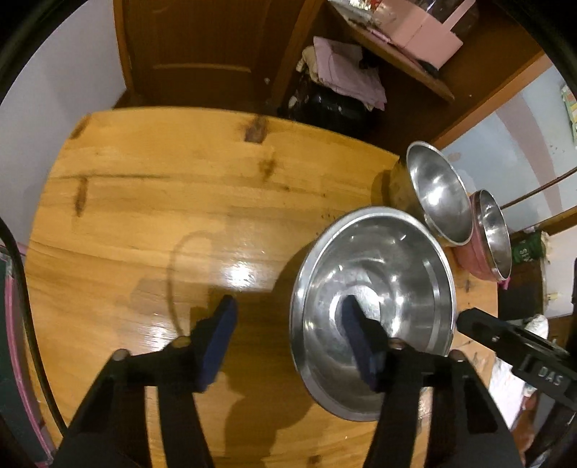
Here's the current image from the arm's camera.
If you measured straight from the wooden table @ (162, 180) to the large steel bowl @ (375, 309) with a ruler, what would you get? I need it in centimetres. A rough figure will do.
roughly 21 cm
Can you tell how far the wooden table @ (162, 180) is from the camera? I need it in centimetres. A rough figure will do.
Somewhere near 15 cm.
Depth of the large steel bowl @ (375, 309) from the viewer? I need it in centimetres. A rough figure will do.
Roughly 17 cm.
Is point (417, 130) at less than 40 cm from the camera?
nope
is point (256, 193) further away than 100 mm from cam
yep
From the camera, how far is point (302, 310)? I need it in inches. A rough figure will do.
4 in.
